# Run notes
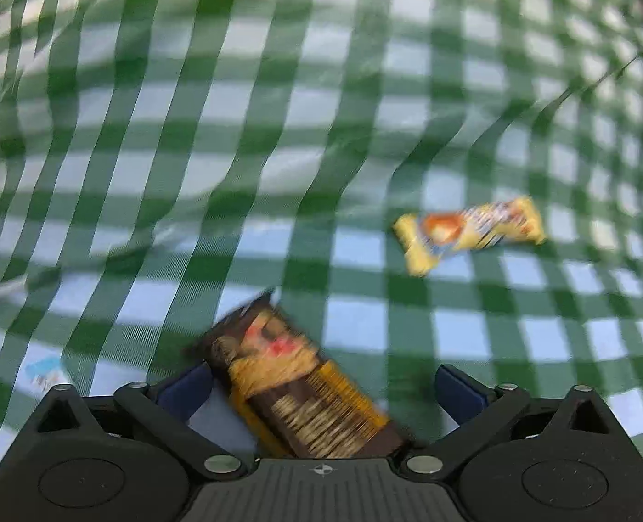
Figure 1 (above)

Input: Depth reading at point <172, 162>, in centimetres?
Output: Its depth is about 21.1 cm.
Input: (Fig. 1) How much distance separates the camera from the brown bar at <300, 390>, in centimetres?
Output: I'd estimate 13.5 cm.
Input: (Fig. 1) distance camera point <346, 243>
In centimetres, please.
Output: 22.0 cm or so.
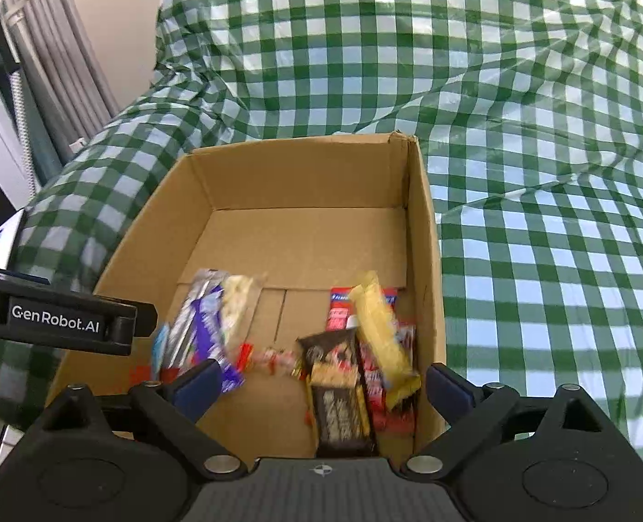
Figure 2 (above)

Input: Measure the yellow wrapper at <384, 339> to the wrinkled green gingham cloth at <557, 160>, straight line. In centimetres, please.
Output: My estimate is 43.5 cm.
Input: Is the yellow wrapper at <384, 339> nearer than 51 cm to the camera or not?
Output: Yes
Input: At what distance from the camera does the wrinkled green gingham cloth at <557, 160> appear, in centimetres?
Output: Roughly 43.9 cm from the viewpoint.
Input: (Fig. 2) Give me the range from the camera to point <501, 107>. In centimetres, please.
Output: It's about 45.2 cm away.
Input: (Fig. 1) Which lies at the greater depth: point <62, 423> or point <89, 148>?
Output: Point <89, 148> is the more distant one.
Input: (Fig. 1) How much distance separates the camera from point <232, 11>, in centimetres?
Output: It's about 20.1 cm away.
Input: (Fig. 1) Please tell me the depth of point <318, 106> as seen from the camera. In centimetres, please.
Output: 21.3 cm, roughly.
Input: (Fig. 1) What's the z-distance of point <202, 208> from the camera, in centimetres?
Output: It's roughly 20.5 cm from the lens.
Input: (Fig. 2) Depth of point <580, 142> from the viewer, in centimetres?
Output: I'd say 42.6 cm.
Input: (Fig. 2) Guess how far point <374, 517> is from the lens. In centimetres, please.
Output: That's 4.1 cm.
